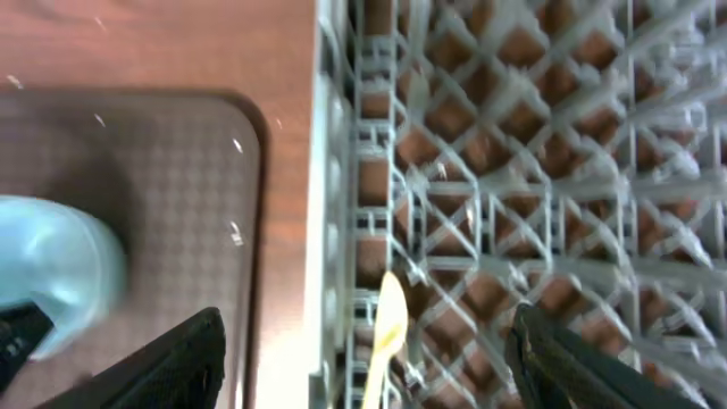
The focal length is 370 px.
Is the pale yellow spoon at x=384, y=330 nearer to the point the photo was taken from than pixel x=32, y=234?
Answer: yes
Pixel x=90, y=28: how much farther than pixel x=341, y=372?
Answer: 70 millimetres
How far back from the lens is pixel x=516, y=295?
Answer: 267 millimetres
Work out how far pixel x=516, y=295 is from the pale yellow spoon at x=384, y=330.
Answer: 99 millimetres
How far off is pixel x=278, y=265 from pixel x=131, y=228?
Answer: 133 millimetres
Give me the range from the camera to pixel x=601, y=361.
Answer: 62 millimetres
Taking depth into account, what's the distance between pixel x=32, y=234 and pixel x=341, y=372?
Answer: 295 millimetres
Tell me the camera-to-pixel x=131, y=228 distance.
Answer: 312 millimetres
